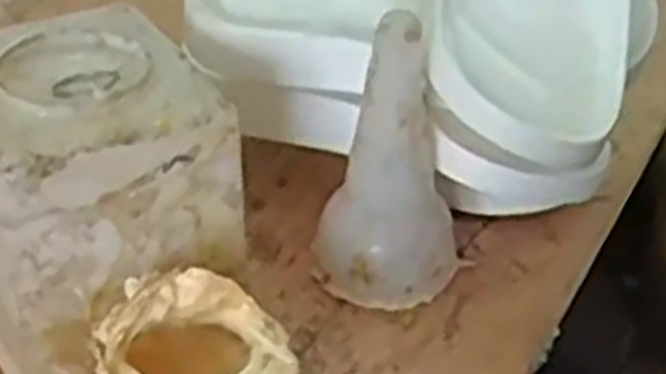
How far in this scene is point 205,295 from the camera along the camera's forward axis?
1.550 feet

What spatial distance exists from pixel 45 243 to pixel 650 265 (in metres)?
1.16

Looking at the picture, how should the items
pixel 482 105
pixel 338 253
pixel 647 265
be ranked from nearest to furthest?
1. pixel 482 105
2. pixel 338 253
3. pixel 647 265

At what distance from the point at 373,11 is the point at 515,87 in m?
0.09

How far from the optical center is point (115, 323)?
46.1 cm

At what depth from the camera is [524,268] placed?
0.59m

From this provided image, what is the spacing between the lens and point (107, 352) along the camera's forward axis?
1.509 feet

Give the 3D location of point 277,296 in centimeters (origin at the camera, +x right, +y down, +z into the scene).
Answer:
(-2.7, 5.4, 56.6)

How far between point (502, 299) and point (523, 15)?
0.14 m

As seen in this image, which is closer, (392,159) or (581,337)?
(392,159)

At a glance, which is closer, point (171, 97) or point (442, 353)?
point (171, 97)

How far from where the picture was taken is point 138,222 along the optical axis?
47.8 cm

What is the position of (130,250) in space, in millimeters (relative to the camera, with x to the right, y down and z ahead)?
(-82, 26, 482)

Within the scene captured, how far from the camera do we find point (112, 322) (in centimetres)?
46.2

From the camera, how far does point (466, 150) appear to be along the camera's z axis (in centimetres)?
54.1

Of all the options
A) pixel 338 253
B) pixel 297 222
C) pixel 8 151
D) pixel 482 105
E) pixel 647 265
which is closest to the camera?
pixel 8 151

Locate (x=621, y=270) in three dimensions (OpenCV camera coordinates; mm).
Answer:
(391, 112, 1543)

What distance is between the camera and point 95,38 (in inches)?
20.44

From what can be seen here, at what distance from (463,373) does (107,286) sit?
16.4 cm

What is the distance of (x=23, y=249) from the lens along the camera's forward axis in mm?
460

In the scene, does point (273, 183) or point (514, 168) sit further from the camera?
point (273, 183)

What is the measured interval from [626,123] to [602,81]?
6.87 inches

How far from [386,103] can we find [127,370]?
0.16 m
